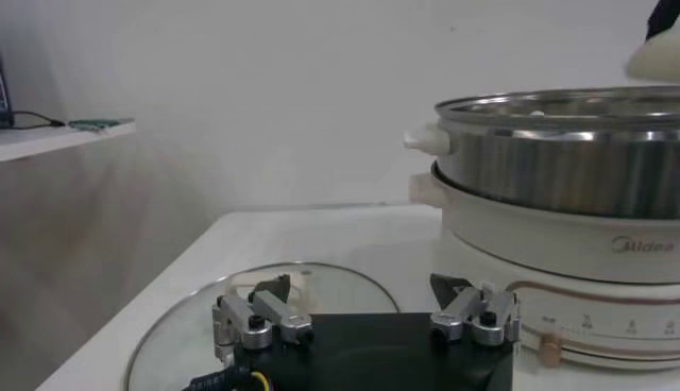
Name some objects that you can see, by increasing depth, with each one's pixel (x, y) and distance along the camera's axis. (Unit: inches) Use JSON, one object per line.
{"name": "stainless steel steamer pot", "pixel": [608, 152], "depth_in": 9.4}
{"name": "white electric cooker", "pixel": [566, 202], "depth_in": 10.3}
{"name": "glass pot lid", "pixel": [179, 347], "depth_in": 14.5}
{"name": "white shelf", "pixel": [14, 145], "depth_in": 16.4}

